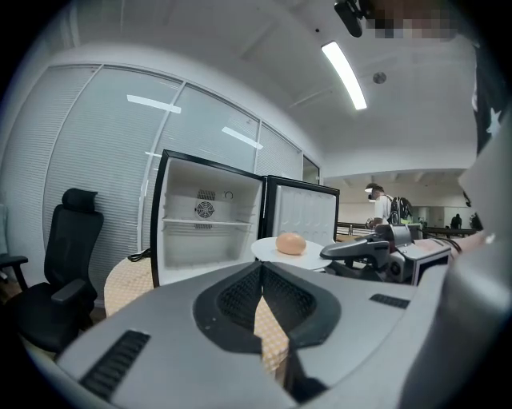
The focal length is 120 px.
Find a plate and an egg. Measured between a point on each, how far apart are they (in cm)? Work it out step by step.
Plate: at (268, 251), depth ≈ 21.7 cm
Egg: at (291, 243), depth ≈ 20.8 cm
Offset in the image plane ≈ 4.5 cm
Depth offset = 21.7 - 20.8 = 0.9 cm
Straight-line distance = √(offset in the image plane² + depth offset²) = √(4.5² + 0.9²) = 4.6 cm
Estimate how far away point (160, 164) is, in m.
0.304
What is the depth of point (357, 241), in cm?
16.0
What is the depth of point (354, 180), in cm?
251.7
